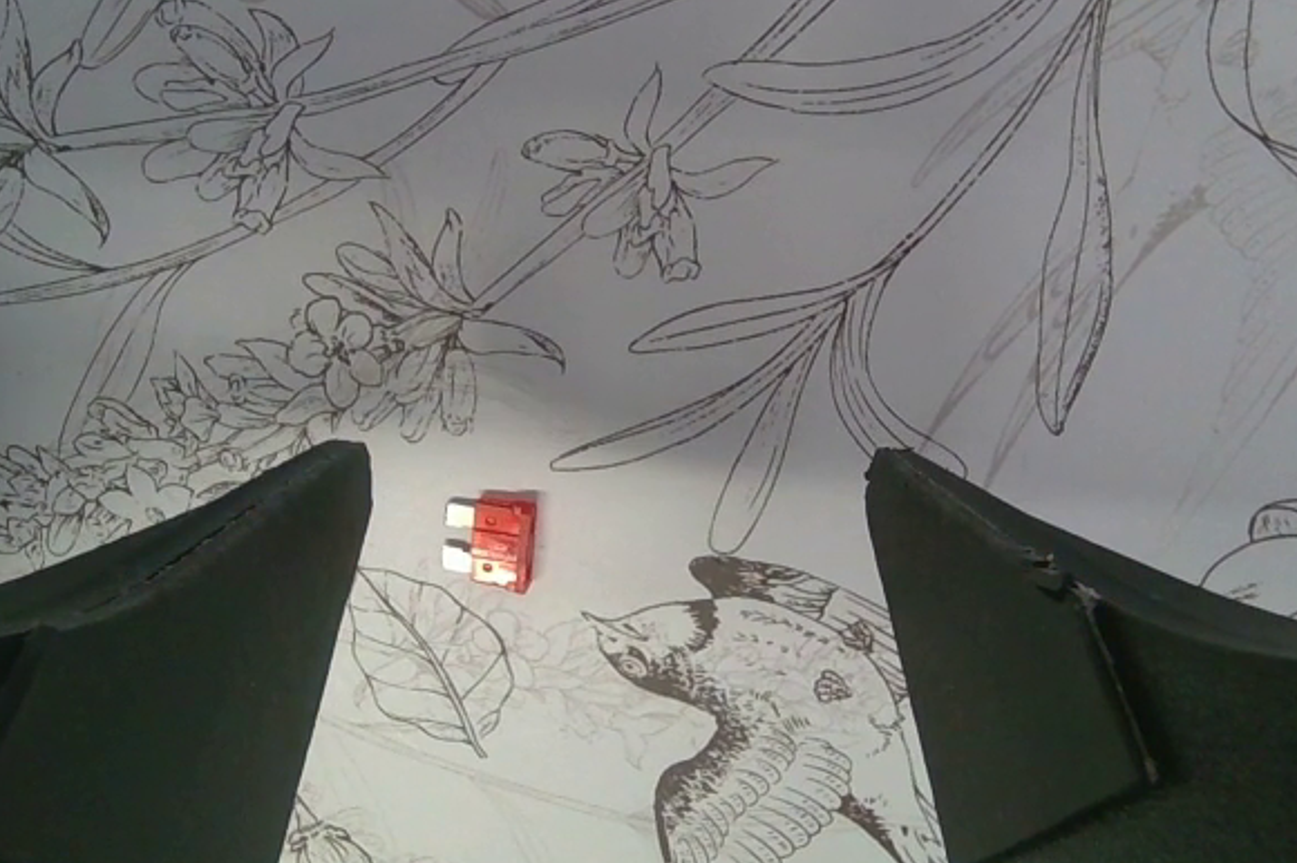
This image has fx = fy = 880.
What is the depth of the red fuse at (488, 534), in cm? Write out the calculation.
Actual size ≈ 1.8 cm
Endpoints: (485, 582), (492, 497)
Apparent size = √((492 - 485)² + (582 - 497)²) = 85 px
Depth = focal length × actual size / apparent size = 880 × 1.8 / 85 = 18.6 cm
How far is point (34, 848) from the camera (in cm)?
7.0
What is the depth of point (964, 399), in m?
0.170
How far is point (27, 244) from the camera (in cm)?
18.0
